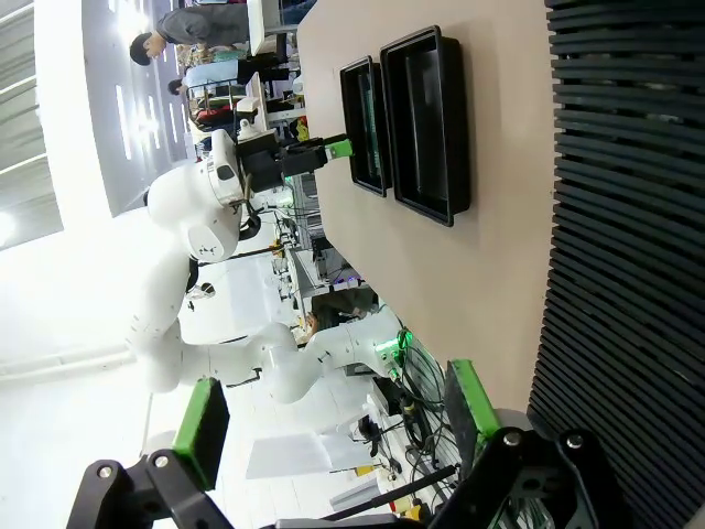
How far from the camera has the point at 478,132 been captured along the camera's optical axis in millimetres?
337

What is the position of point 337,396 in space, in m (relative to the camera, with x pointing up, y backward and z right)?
(-1.108, -3.446, -0.144)

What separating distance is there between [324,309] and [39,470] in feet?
9.99

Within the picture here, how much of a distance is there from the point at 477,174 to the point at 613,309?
193 mm

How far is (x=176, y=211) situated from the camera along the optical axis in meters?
0.58

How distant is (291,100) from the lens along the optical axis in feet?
9.56

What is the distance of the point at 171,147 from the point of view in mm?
6055

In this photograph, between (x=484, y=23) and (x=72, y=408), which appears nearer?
(x=484, y=23)

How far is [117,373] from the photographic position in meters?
3.73

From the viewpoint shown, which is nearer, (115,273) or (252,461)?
(252,461)

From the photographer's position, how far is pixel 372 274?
76.2cm

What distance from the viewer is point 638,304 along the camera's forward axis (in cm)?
18.8

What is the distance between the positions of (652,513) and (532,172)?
10.50 inches

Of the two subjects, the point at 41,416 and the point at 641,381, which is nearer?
the point at 641,381

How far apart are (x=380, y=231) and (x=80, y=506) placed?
625 millimetres

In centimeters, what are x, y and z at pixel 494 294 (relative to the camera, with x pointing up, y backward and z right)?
(-2.3, -37.9, 13.9)

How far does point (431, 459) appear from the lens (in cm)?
103.5

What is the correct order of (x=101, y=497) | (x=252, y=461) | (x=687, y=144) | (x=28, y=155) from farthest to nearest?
(x=28, y=155)
(x=252, y=461)
(x=687, y=144)
(x=101, y=497)

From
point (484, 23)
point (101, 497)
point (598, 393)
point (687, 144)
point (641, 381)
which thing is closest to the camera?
point (101, 497)

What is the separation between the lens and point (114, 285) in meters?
3.75

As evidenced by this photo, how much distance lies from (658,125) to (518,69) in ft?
0.47

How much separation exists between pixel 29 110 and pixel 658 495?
507.3 cm

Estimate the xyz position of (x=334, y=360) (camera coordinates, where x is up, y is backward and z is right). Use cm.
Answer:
(-23.8, -105.1, -5.2)
